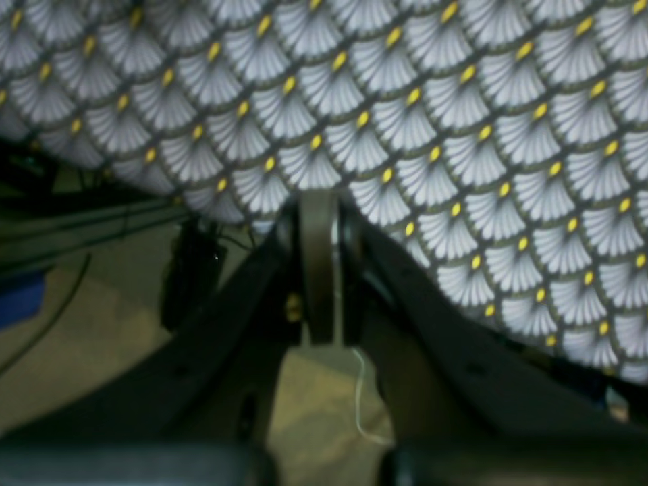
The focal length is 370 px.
### Not the pixel distance, the real one: how far is pixel (120, 271) from pixel (449, 31), in inches?
41.1 inches

### Which one is less deep in the scene, pixel (228, 97) or pixel (316, 374)?
pixel (228, 97)

### If I drew a straight line from pixel (484, 347) to pixel (524, 251), how long would it be, in inches?
5.9 inches

### how far is it pixel (628, 205) to pixel (228, 97)
Report lengths in inches.
8.0 inches

